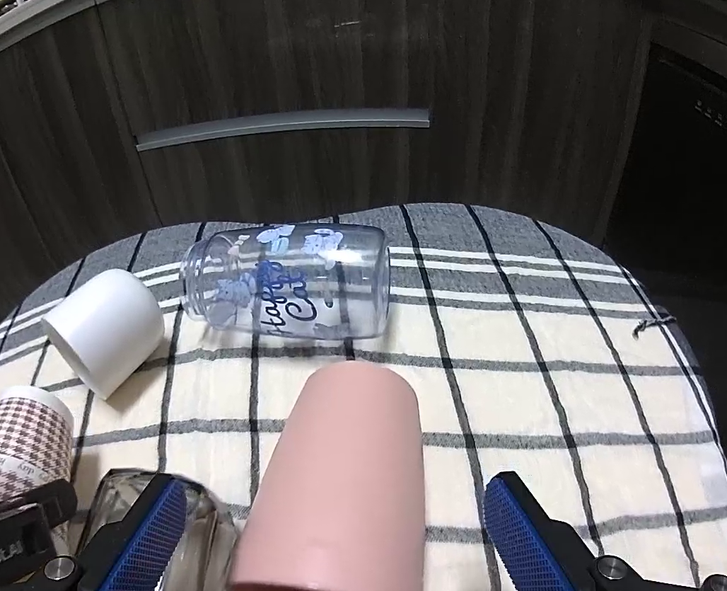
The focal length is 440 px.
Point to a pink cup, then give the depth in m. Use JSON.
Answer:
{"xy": [335, 504], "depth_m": 0.133}

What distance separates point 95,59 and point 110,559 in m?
0.93

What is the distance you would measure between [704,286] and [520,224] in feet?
1.39

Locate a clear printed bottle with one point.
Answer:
(289, 285)

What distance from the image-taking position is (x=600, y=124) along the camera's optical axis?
73.3 cm

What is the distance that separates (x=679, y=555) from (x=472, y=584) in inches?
4.93

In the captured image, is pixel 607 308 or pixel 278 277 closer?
pixel 278 277

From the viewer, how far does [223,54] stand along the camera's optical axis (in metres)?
0.69

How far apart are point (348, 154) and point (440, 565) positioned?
77.5cm

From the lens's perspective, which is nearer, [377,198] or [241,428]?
[241,428]

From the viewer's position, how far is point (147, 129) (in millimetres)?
777

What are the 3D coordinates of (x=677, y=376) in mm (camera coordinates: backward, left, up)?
(-249, -226, -47)

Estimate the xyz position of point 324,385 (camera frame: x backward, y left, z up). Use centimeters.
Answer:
(-18.8, 1.7, -3.9)

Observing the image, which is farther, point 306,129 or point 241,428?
point 306,129

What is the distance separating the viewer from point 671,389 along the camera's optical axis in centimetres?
24.1

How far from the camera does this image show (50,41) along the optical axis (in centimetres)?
60.4

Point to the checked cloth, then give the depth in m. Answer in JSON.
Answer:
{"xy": [540, 385], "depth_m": 0.249}

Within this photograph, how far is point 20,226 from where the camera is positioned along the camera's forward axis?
85.0 centimetres

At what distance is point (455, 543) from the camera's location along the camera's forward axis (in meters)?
0.18

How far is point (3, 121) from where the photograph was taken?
702 mm
